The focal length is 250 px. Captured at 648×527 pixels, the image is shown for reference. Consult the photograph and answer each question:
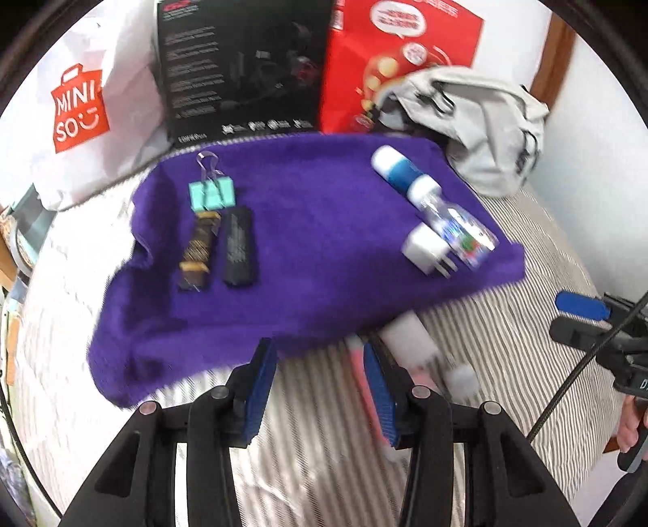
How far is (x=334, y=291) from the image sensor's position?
182mm

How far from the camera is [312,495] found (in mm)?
111

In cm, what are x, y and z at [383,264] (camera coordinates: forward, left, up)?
(20.0, -5.2, 1.3)

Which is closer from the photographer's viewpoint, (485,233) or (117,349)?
(117,349)

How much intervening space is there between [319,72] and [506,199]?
0.341 m

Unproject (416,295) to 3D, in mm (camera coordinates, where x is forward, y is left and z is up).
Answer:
(151, -61, -10)

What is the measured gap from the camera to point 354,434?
0.136 m

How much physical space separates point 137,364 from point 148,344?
0.052 ft

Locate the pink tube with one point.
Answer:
(361, 379)

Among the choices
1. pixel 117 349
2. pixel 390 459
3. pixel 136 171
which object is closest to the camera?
pixel 117 349

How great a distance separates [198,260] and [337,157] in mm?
191

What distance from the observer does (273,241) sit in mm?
200

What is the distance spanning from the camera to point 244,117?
0.270 meters

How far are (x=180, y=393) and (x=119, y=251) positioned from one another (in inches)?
6.19

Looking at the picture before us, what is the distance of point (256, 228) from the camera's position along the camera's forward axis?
0.674 ft

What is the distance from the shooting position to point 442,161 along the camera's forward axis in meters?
0.255

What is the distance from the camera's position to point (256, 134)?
0.977ft

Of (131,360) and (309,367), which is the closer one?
(131,360)
